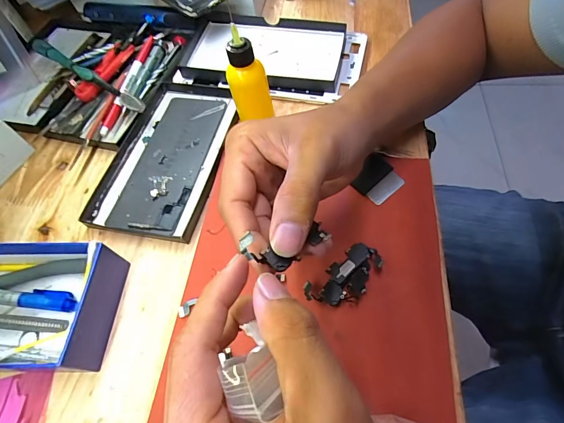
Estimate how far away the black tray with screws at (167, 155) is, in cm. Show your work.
Opposite edges: (196, 88), (137, 235)
Actual size ~ 15.5 cm
Size in the image = sqrt((196 - 137)**2 + (235 - 88)**2) = 158 px
Focal length ~ 350 px
Distance from the camera = focal length * actual size / size in the image = 350 * 15.5 / 158 = 34.3 cm
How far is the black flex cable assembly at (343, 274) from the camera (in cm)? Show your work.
Opposite edges: (308, 300), (372, 247)
Actual size ~ 6.3 cm
Size in the image = sqrt((372 - 308)**2 + (300 - 247)**2) = 83 px
Distance from the camera = focal length * actual size / size in the image = 350 * 6.3 / 83 = 26.6 cm
